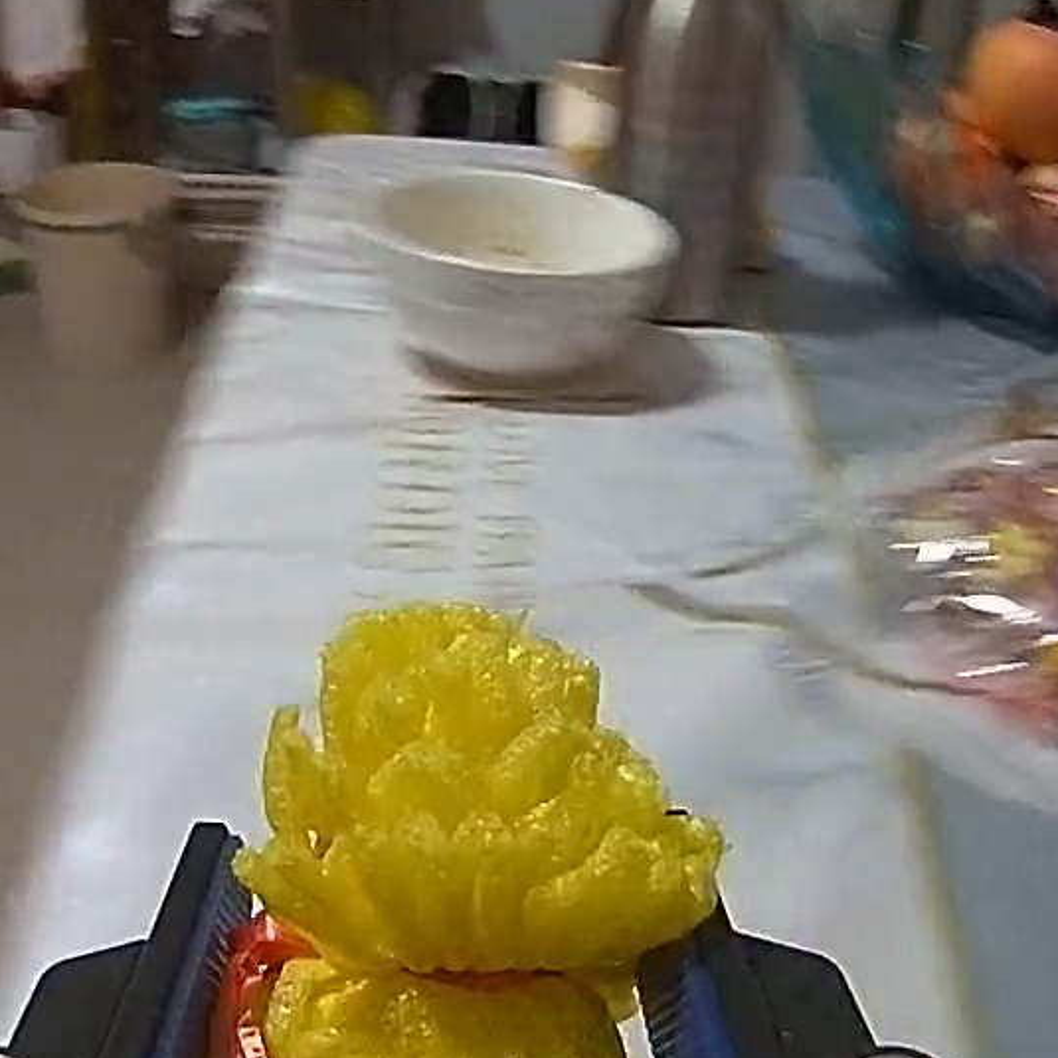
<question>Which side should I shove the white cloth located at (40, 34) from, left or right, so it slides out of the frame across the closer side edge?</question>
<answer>right</answer>
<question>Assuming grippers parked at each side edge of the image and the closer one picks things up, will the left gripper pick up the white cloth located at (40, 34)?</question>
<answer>yes</answer>
